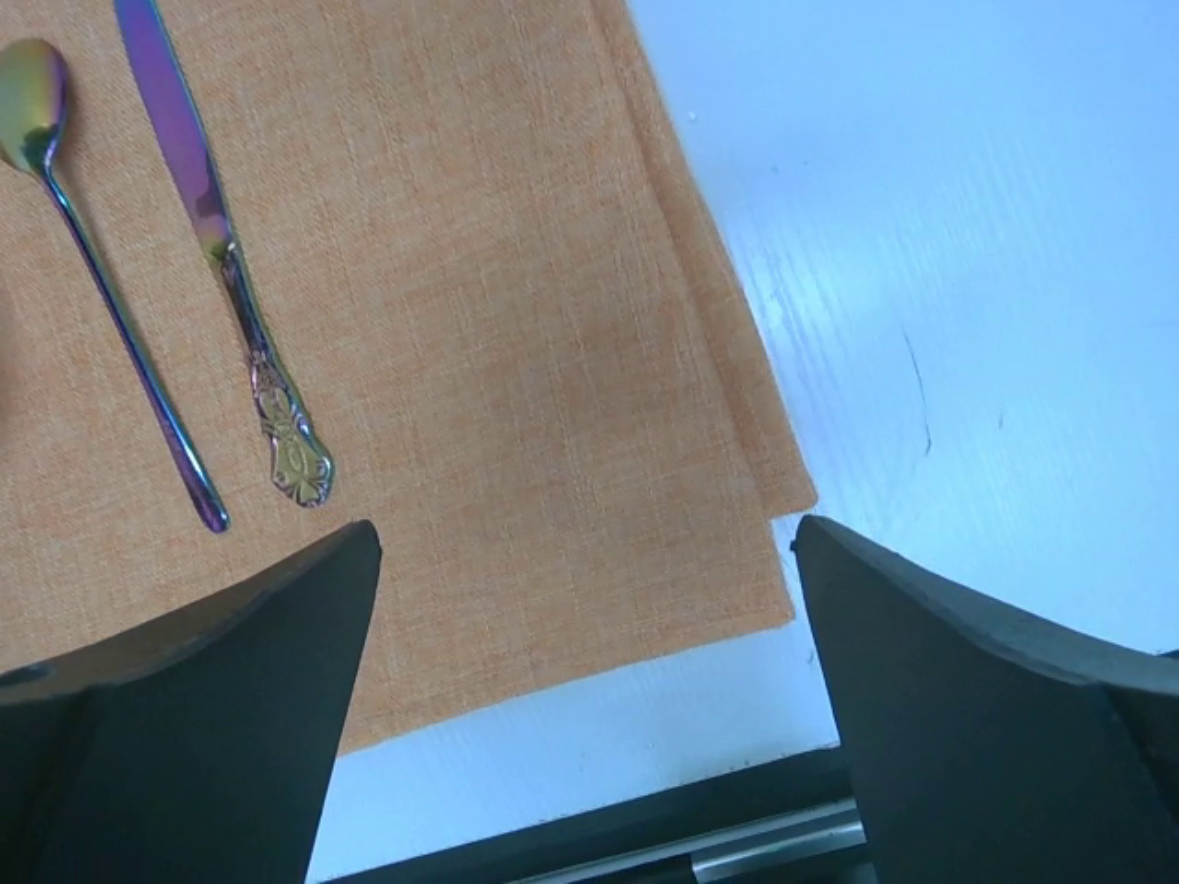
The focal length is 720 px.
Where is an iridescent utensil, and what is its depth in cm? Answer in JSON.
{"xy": [301, 468], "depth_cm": 29.4}
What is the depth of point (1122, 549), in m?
0.274
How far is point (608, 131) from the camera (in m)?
0.247
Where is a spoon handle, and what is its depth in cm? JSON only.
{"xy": [186, 459], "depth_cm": 29.9}
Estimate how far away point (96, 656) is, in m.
0.080
